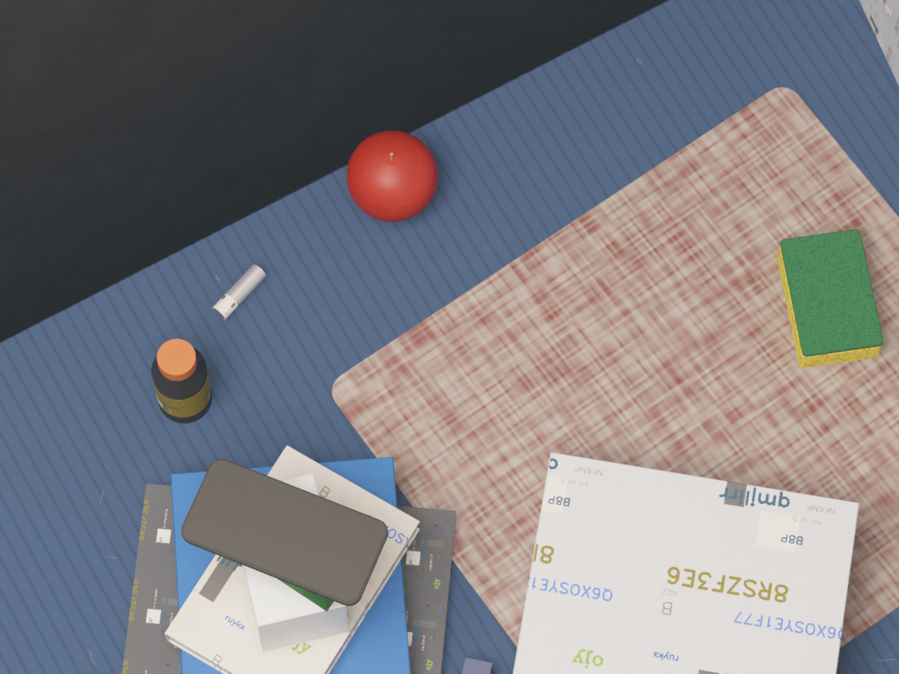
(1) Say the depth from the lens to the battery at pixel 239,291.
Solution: 8.7 ft
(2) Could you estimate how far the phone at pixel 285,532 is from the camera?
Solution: 7.9 ft
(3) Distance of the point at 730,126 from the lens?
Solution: 9.0 ft
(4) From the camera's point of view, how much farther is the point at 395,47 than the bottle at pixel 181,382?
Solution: 1.5 ft
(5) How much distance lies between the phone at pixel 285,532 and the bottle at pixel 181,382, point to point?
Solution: 0.7 ft
